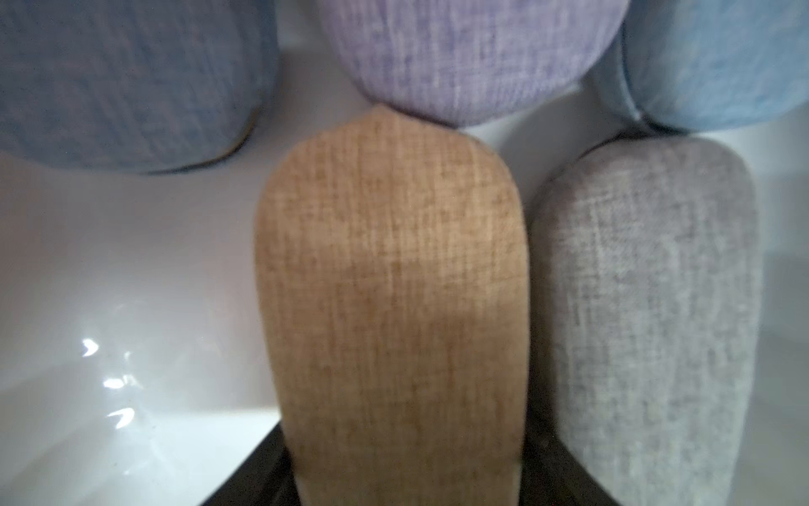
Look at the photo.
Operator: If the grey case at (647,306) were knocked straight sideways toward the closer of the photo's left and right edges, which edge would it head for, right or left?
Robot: right
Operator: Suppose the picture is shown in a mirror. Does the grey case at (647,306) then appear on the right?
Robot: no
